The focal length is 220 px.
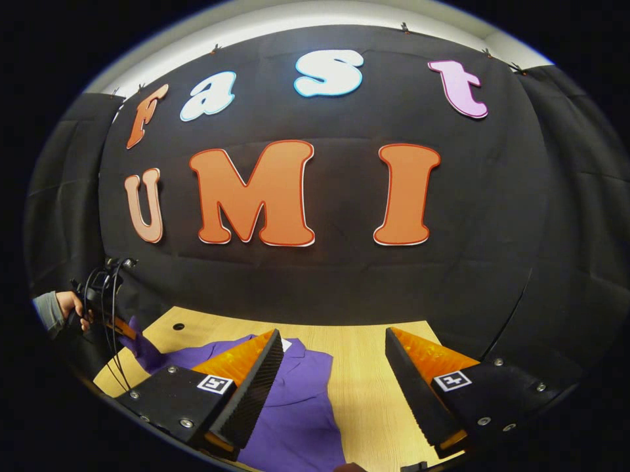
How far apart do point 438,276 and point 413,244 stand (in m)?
0.17

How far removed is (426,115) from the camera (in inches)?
15.32

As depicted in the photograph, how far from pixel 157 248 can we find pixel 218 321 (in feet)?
1.28

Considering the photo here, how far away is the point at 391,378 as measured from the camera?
1.356ft

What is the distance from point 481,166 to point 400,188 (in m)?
0.27

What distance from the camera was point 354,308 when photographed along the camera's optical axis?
25.28 inches

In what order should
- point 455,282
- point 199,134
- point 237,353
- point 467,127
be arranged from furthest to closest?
point 455,282 > point 199,134 > point 467,127 > point 237,353

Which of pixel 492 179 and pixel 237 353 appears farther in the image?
pixel 492 179

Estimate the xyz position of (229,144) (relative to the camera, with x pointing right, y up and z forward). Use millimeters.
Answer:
(-222, 265, 460)

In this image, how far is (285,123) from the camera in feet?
1.43

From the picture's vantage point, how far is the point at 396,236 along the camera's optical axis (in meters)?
0.51

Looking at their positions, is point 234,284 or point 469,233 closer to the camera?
point 469,233

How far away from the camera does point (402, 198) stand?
471 mm

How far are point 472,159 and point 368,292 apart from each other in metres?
0.54

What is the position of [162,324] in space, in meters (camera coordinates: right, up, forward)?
(-0.623, -0.391, 0.605)

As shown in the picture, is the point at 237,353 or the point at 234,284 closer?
the point at 237,353

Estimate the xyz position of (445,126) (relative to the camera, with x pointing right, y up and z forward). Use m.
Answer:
(0.324, 0.323, 0.393)

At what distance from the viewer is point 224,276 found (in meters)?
0.61

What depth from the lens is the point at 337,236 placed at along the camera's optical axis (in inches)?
20.58

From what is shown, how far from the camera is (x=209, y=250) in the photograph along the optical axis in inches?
22.64

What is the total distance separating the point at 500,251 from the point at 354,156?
575mm

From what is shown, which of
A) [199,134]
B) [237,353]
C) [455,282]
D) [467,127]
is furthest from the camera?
[455,282]

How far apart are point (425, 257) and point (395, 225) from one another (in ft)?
0.50
